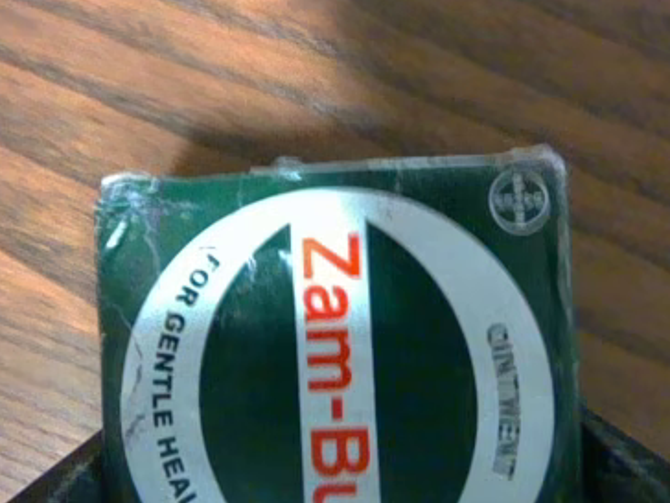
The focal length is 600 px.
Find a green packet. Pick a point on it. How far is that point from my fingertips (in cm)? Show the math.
Where the fingertips would meet: at (330, 469), depth ≈ 9.5 cm
Green packet: at (339, 315), depth ≈ 7.6 cm
Forward = object depth - fingertip depth = 7.6 - 9.5 = -1.9 cm
Right of the fingertips ≈ 0.1 cm
Down from the fingertips ≈ -2.6 cm
Total distance = sqrt(forward^2 + right^2 + down^2) = sqrt((-1.9)^2 + 0.1^2 + (-2.6)^2) = 3.2 cm
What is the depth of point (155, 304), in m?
0.08
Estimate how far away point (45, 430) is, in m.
0.11
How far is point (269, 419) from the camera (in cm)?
7.5
